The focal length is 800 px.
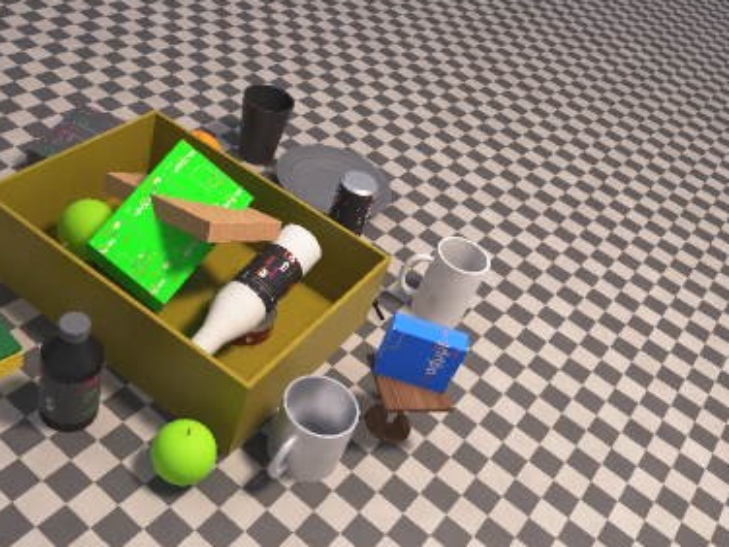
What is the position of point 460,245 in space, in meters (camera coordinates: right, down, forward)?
(0.130, -0.039, 1.113)

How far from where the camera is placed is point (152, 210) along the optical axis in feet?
3.075

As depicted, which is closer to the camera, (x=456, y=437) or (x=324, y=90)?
(x=456, y=437)

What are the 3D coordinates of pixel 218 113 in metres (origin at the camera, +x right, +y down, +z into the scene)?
(-0.253, -0.276, 1.364)

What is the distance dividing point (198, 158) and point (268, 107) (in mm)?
340

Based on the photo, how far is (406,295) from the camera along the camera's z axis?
1.155 meters

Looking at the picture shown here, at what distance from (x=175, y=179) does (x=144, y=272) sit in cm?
12.3

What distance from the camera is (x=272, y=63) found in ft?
5.084

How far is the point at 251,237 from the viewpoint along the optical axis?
939 mm

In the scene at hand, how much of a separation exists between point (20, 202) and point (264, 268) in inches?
12.35

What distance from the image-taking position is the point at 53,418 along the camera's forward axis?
2.657ft

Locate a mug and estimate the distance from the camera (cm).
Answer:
[318,416], 92.0 cm

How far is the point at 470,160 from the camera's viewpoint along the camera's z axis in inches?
58.63

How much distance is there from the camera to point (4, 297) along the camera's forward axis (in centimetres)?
93.2

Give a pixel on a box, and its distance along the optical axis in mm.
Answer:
(154, 241), 930 mm

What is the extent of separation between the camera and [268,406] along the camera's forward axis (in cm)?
89.4

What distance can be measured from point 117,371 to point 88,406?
0.308 feet

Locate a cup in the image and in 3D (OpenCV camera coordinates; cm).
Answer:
[260,123], at (-16.0, -23.1, 122.1)

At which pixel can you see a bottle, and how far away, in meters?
[70, 375], 0.765 meters
